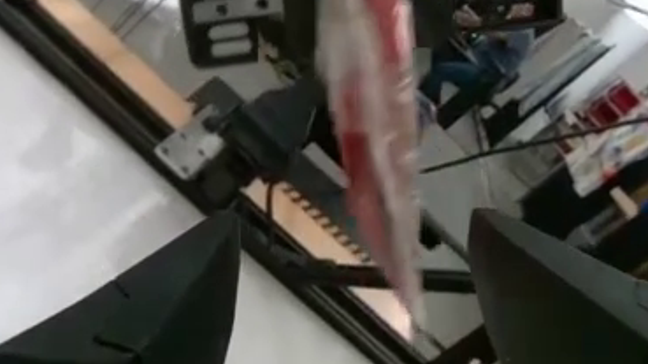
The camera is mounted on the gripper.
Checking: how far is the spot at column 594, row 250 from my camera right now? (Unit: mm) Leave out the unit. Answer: 627
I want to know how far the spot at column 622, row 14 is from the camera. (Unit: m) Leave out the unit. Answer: 4.709
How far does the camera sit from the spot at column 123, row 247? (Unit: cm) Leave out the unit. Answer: 54.3
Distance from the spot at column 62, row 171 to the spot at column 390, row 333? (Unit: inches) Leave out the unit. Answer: 18.1
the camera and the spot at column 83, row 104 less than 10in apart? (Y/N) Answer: N
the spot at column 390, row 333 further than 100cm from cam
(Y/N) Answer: N
